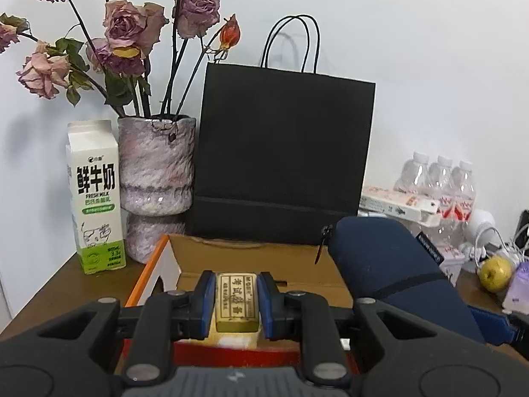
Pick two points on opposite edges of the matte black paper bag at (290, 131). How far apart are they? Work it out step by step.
Actual size ≈ 24.6 cm
Opposite edges: (200, 120), (368, 141)
Apparent size = √((368 - 200)² + (141 - 120)²) = 169 px
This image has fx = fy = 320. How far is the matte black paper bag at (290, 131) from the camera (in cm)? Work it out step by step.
Depth = focal length · actual size / apparent size = 320 · 24.6 / 169 = 46.6 cm
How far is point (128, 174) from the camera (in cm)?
45.6
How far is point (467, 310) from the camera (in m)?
0.137
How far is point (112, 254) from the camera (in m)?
0.473
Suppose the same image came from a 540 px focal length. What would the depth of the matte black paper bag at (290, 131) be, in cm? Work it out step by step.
Depth = focal length · actual size / apparent size = 540 · 24.6 / 169 = 78.6 cm
